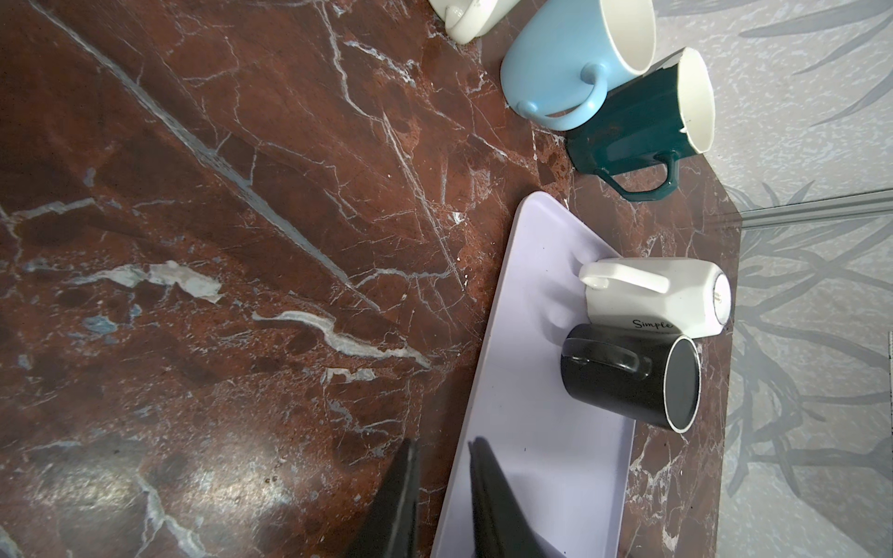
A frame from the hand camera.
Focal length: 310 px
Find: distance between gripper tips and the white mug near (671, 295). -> Around 292 mm to the white mug near (671, 295).
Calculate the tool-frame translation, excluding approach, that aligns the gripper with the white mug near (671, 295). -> Go 214 mm to the right and 57 mm down.
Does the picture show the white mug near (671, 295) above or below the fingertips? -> The white mug near (671, 295) appears above the fingertips in the picture.
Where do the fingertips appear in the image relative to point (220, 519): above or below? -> In the image, the fingertips are above point (220, 519).
